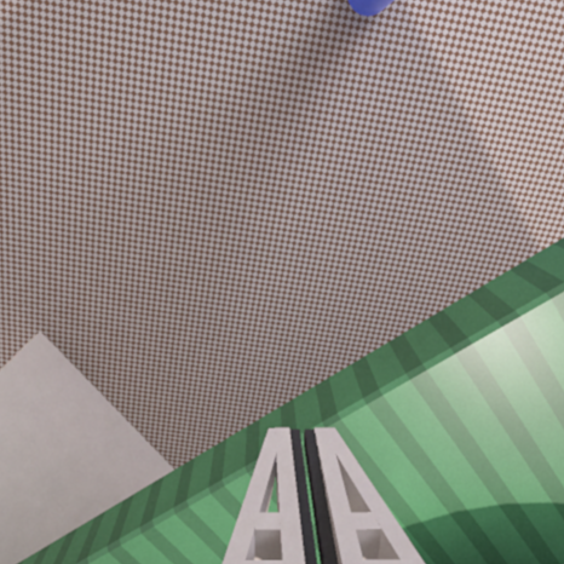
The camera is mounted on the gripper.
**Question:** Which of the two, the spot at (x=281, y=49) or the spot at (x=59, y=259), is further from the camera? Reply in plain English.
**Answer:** The spot at (x=59, y=259), I'd say.

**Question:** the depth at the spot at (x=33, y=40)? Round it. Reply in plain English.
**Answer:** Looks like 88 cm.

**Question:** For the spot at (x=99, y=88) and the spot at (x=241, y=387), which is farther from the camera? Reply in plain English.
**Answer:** the spot at (x=241, y=387)

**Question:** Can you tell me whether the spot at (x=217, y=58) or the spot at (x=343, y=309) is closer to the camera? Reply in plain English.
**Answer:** The spot at (x=217, y=58) is closer to the camera.

